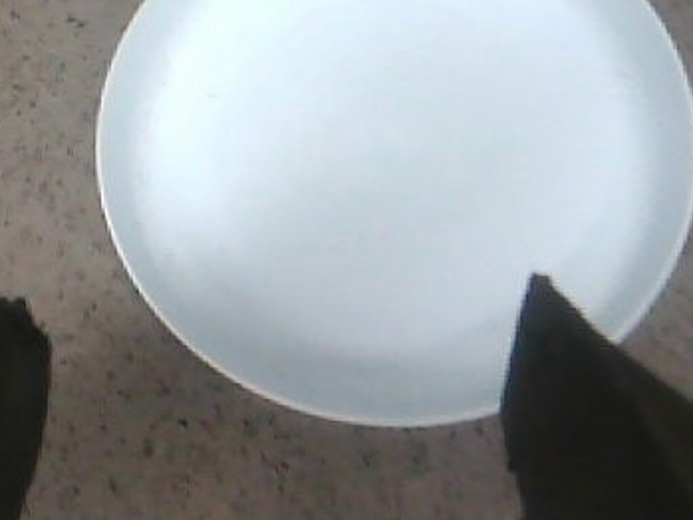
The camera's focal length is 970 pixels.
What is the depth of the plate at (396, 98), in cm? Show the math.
Real span ~ 18.2 cm
Edges: (141, 294), (647, 3)
Span in the image = sqrt((647 - 141)**2 + (294 - 3)**2) = 584 px
Distance from the camera = focal length * real span / span in the image = 970 * 18.2 / 584 = 30.2 cm
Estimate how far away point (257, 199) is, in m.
0.311
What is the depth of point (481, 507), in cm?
27.5
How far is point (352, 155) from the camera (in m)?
0.313
